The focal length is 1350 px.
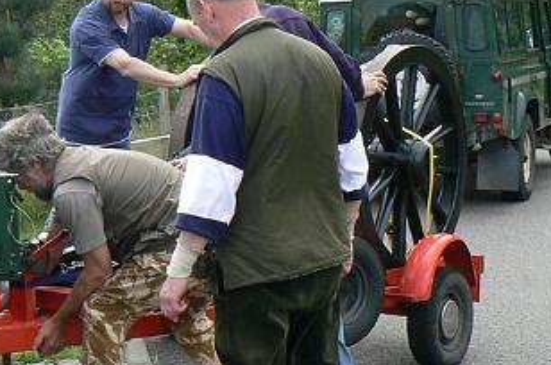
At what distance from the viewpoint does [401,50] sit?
7.73 metres

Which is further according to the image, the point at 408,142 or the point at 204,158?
the point at 408,142

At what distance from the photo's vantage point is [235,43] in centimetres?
465

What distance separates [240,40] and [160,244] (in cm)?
183

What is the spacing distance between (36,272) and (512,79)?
917cm

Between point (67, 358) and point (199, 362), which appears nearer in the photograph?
point (199, 362)

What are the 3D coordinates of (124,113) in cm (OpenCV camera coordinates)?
(-86, -39, 765)

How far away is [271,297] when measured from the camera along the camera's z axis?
15.0ft

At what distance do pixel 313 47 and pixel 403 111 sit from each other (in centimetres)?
342

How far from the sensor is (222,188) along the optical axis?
14.7 ft

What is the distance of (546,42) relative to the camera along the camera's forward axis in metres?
16.3

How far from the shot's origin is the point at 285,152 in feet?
15.1

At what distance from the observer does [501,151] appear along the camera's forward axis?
1477cm

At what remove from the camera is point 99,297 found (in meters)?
6.12

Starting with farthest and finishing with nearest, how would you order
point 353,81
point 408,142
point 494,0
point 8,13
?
point 8,13 > point 494,0 > point 408,142 > point 353,81

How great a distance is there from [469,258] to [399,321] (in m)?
1.32

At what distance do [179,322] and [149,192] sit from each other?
2.14 feet

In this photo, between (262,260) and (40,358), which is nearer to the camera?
(262,260)

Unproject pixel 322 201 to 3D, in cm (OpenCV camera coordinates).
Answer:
(16, 7, 470)

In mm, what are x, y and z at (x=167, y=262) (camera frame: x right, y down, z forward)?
(-498, 366, 6188)

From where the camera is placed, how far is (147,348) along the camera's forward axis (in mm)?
8313

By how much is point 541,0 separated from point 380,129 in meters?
8.92

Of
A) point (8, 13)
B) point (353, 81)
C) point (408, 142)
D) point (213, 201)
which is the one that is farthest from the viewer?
point (8, 13)
